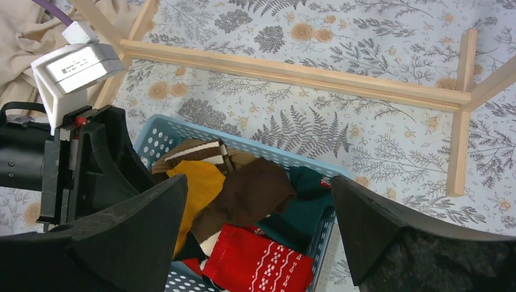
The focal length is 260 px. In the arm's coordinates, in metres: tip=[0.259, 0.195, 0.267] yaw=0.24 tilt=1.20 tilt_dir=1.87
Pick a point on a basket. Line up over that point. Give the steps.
Basket: pixel (165, 131)
Where the gripper would land: (286, 213)
Error right in the image ≈ -0.180 m
Error up in the image ≈ 0.124 m
Image right, in the arm's axes = (cos(yaw), sin(yaw)) = (cos(0.24), sin(0.24)) = (0.971, 0.238)
Image up, in the arm's axes = (-sin(yaw), cos(yaw)) = (-0.238, 0.971)
Move = error right × image right + error up × image up = -0.180 × (0.971, 0.238) + 0.124 × (-0.238, 0.971) = (-0.204, 0.078) m
New position = tip + move = (0.259, 0.195) + (-0.204, 0.078) = (0.055, 0.273) m
Distance to move = √((-0.204)² + 0.078²) = 0.218 m
Lined up already (within 0.02 m)? 0.218 ≥ 0.02, so no
